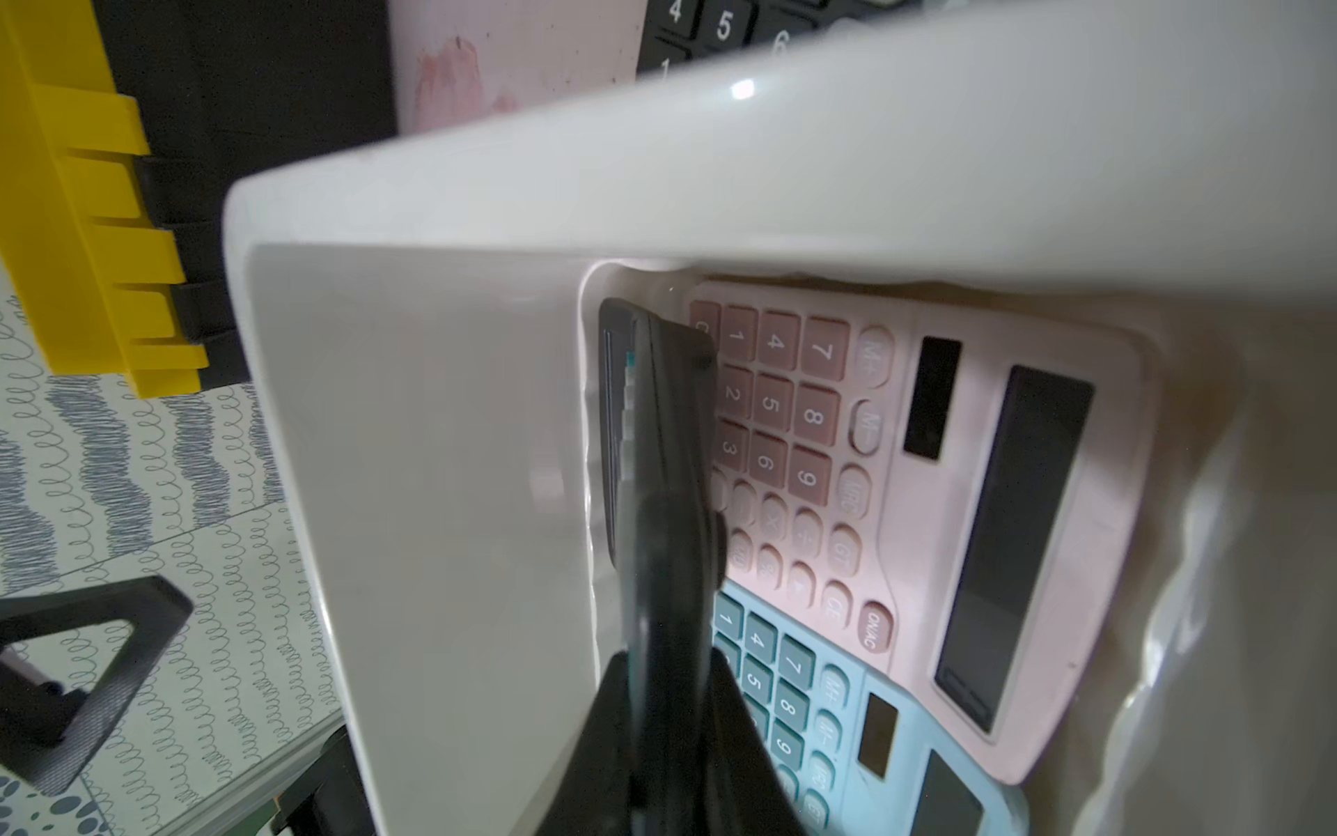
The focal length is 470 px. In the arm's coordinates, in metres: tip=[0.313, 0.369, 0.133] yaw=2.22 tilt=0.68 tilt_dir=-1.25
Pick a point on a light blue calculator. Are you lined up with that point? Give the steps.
Light blue calculator: at (874, 773)
Going straight down, the gripper lands at: (819, 509)
Error right in the image ≈ 0.028 m
Error up in the image ≈ -0.093 m
Image right, in the arm's axes = (cos(yaw), sin(yaw)) = (cos(2.22), sin(2.22)) = (-0.605, 0.797)
Image up, in the arm's axes = (-sin(yaw), cos(yaw)) = (-0.797, -0.605)
Move = error right * image right + error up * image up = 0.028 * (-0.605, 0.797) + (-0.093) * (-0.797, -0.605) = (0.057, 0.079) m
Target = tip + move = (0.313, 0.369) + (0.057, 0.079) = (0.370, 0.448) m
Distance to move = sqrt(0.057^2 + 0.079^2) = 0.097 m
Lined up (within 0.02 m)? 0.097 >= 0.02, so no
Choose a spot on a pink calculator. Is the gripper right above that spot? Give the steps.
Pink calculator: at (930, 457)
Going straight down, the gripper lands at: (819, 509)
Error right in the image ≈ 0.032 m
Error up in the image ≈ 0.027 m
Image right, in the arm's axes = (cos(yaw), sin(yaw)) = (cos(2.22), sin(2.22)) = (-0.605, 0.797)
Image up, in the arm's axes = (-sin(yaw), cos(yaw)) = (-0.797, -0.605)
Move = error right * image right + error up * image up = 0.032 * (-0.605, 0.797) + 0.027 * (-0.797, -0.605) = (-0.041, 0.009) m
Target = tip + move = (0.313, 0.369) + (-0.041, 0.009) = (0.272, 0.378) m
Distance to move = sqrt((-0.041)^2 + 0.009^2) = 0.042 m
Lined up (within 0.02 m)? 0.042 >= 0.02, so no
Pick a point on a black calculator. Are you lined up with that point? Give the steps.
Black calculator: at (693, 30)
Going straight down, the gripper lands at: (819, 509)
Error right in the image ≈ -0.056 m
Error up in the image ≈ 0.148 m
Image right, in the arm's axes = (cos(yaw), sin(yaw)) = (cos(2.22), sin(2.22)) = (-0.605, 0.797)
Image up, in the arm's axes = (-sin(yaw), cos(yaw)) = (-0.797, -0.605)
Move = error right * image right + error up * image up = -0.056 * (-0.605, 0.797) + 0.148 * (-0.797, -0.605) = (-0.084, -0.134) m
Target = tip + move = (0.313, 0.369) + (-0.084, -0.134) = (0.229, 0.235) m
Distance to move = sqrt((-0.084)^2 + (-0.134)^2) = 0.158 m
Lined up (within 0.02 m)? 0.158 >= 0.02, so no
